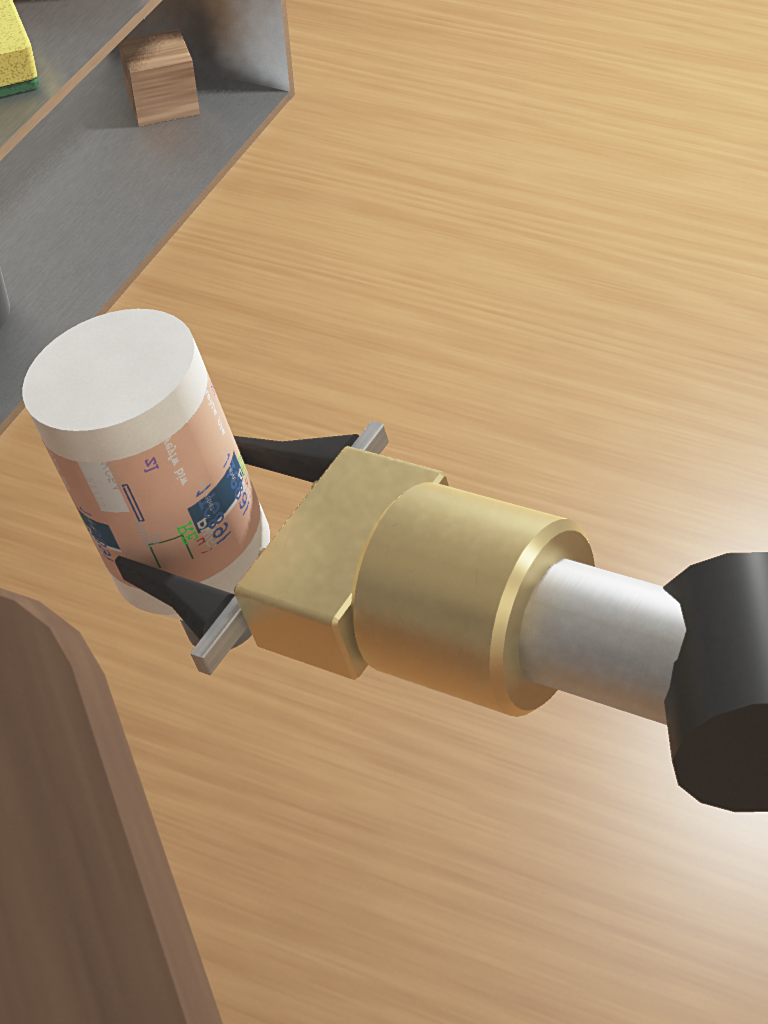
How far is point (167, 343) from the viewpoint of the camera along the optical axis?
24.81 inches

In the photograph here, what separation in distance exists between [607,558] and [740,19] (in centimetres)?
56.9

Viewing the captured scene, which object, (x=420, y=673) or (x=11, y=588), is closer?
(x=420, y=673)

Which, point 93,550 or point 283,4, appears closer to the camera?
point 93,550

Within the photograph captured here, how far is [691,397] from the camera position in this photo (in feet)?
3.571

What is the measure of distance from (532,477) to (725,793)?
0.510 meters

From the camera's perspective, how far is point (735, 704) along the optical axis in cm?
52.1

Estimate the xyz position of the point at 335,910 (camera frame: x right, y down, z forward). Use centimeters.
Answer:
(-2.3, 18.6, 85.3)

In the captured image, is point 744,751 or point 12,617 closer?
point 12,617

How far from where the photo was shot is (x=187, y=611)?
62.6 cm

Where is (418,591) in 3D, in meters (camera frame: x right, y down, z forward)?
(0.011, 0.025, 0.581)

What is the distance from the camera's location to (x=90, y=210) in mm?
1237

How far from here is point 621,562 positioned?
998 mm

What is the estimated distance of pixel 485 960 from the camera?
32.72 inches

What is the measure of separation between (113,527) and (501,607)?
0.154 metres

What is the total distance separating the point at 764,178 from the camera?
1238 mm

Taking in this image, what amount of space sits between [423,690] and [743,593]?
41.0 centimetres

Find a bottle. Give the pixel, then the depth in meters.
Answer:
(147, 452), 0.617 meters
